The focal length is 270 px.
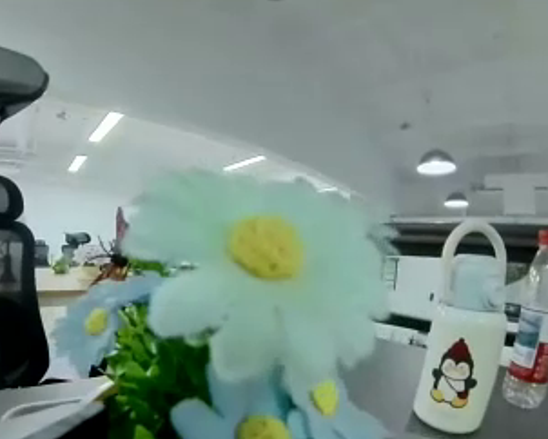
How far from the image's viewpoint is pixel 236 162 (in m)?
6.097

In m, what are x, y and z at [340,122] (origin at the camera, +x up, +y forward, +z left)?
(1.518, 4.500, -1.073)

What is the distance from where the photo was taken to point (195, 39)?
2468mm

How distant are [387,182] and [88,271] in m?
6.245

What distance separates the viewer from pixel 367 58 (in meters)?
3.531

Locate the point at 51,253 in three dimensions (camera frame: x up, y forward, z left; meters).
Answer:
(-0.680, 5.376, 5.539)

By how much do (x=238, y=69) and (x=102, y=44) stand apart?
4.703 ft

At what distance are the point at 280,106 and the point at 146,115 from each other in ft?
5.729

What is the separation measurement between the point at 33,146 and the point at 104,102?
486.8cm

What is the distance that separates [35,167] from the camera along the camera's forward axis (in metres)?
5.042

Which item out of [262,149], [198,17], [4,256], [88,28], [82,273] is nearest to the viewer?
[4,256]

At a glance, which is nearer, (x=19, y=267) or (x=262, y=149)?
(x=19, y=267)

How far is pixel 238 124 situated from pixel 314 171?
152.6cm

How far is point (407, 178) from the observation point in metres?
6.805

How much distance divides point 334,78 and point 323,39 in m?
0.754

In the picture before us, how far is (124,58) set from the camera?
1988 mm

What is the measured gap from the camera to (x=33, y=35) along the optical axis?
1.424 metres

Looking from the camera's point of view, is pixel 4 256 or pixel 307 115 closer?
pixel 4 256

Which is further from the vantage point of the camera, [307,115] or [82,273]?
[307,115]

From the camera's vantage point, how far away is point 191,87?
2.494 meters

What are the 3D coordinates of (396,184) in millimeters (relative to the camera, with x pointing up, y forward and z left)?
(863, 6741, -2894)

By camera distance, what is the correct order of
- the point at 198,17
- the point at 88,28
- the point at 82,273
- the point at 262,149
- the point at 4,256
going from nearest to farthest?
the point at 4,256 < the point at 82,273 < the point at 88,28 < the point at 198,17 < the point at 262,149

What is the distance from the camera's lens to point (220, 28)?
2673 millimetres
